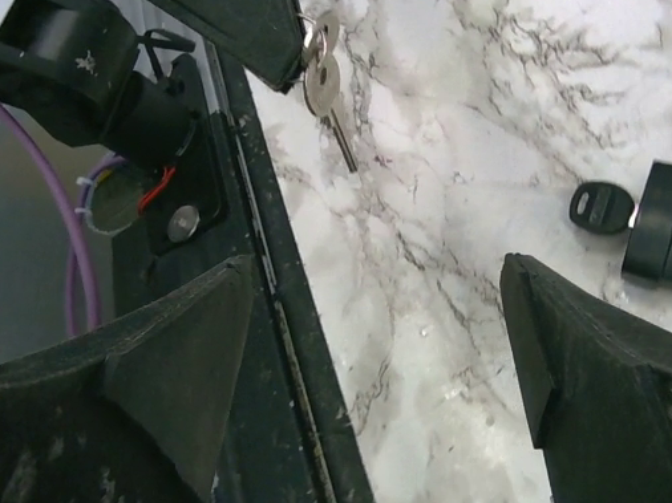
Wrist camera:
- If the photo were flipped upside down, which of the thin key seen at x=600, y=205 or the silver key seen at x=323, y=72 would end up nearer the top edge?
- The thin key.
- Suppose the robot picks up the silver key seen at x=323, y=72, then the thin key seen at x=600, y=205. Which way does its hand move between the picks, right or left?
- Right.
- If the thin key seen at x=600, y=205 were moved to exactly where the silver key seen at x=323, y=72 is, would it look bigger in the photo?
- Yes.
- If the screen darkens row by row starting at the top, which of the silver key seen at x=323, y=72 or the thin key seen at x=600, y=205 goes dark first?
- The silver key.
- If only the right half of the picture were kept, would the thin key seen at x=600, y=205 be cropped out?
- No.
